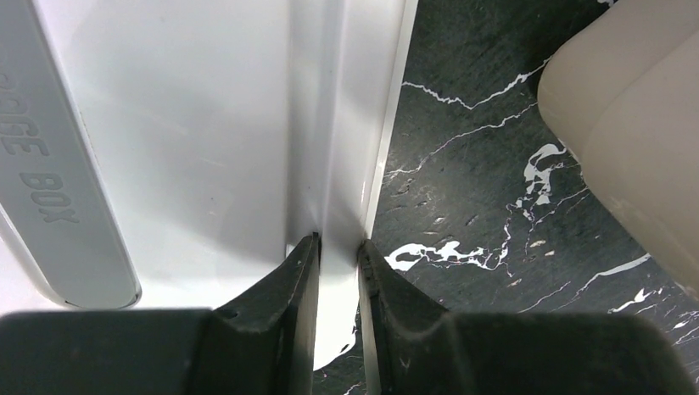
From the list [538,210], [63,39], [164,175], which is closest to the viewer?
[63,39]

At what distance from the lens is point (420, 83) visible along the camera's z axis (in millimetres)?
122

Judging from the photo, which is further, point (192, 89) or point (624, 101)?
point (192, 89)

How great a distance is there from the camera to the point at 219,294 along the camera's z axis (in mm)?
168

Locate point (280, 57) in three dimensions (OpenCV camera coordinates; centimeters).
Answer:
(-2.1, -4.2, 11.0)

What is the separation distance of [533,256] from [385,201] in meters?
0.086

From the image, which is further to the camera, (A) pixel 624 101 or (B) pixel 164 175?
(B) pixel 164 175

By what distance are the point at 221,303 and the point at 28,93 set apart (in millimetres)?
110

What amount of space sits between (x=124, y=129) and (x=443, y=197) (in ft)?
0.393

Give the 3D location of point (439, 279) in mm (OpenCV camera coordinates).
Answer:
(45, 41, 184)

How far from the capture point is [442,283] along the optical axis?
0.186 meters

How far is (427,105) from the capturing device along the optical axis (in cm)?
12.7

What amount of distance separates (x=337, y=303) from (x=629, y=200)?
0.121 meters

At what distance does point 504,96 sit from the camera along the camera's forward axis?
0.418 feet

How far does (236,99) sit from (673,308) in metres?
0.274

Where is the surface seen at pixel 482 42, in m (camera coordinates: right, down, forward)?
(0.042, -0.049, 0.116)

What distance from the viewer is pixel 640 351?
32 millimetres

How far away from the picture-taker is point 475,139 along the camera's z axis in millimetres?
137

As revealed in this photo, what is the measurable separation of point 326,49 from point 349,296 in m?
0.107

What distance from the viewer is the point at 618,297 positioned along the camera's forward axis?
0.688 ft

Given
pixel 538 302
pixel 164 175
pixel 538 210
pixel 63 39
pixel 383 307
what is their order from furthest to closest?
1. pixel 538 302
2. pixel 538 210
3. pixel 164 175
4. pixel 63 39
5. pixel 383 307

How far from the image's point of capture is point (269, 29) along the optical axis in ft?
0.345

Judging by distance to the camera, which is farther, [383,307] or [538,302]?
[538,302]
